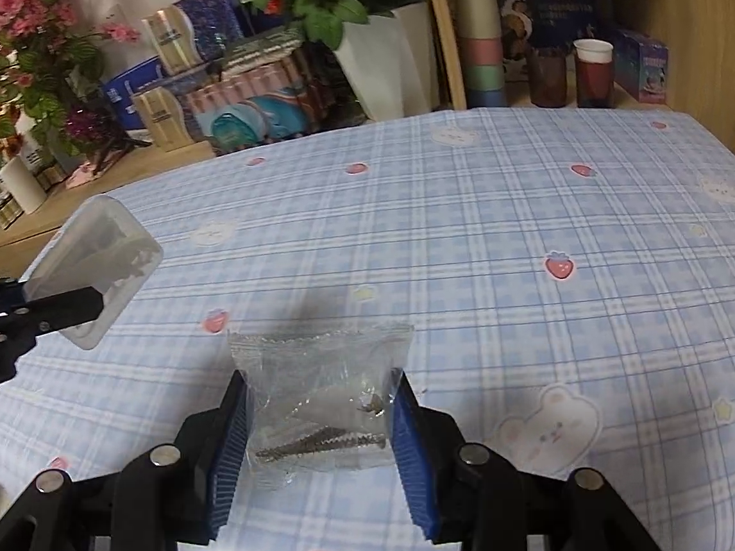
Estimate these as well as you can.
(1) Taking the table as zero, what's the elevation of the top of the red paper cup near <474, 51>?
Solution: 9.6 cm
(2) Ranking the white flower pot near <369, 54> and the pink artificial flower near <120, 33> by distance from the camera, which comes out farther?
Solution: the pink artificial flower
